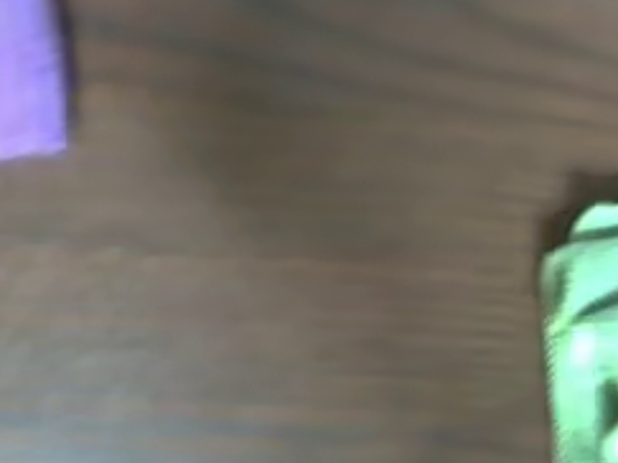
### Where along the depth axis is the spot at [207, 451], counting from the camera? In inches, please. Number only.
11

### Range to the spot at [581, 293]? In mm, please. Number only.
279

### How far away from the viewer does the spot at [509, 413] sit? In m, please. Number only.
0.28

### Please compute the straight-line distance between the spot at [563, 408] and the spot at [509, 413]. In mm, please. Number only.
18

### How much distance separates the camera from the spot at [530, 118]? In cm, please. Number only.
30

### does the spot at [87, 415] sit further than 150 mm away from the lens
Yep

